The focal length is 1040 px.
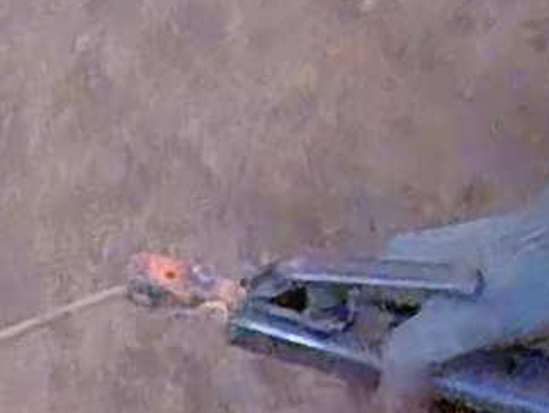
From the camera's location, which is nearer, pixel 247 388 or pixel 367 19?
pixel 247 388

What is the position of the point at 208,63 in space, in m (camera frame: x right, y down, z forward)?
(-0.043, -0.093, 0.675)

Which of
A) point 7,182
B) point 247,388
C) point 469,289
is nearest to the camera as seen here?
point 469,289

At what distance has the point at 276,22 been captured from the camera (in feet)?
2.257

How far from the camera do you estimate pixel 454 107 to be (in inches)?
25.89

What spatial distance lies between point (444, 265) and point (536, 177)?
19.4cm

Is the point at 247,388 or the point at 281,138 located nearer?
the point at 247,388

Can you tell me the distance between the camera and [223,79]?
669mm

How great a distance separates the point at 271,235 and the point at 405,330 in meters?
0.181

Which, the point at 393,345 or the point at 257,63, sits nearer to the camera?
the point at 393,345

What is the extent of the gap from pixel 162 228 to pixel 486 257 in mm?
232

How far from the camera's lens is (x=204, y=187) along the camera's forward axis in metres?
0.637

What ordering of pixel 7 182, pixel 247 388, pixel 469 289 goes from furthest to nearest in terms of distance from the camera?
pixel 7 182
pixel 247 388
pixel 469 289

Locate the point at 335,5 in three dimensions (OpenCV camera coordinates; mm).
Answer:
(41, -134, 691)

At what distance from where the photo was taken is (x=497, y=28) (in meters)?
0.686

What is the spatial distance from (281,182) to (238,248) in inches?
1.96

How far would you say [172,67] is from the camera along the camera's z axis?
67.4 cm

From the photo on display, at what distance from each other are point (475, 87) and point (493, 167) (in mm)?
61

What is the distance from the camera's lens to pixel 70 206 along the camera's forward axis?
2.059ft

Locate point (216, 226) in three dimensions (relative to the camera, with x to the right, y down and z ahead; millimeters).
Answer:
(-35, 12, 627)

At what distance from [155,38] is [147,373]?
9.07 inches

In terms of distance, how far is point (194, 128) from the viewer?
2.145 ft

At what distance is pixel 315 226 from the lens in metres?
0.627
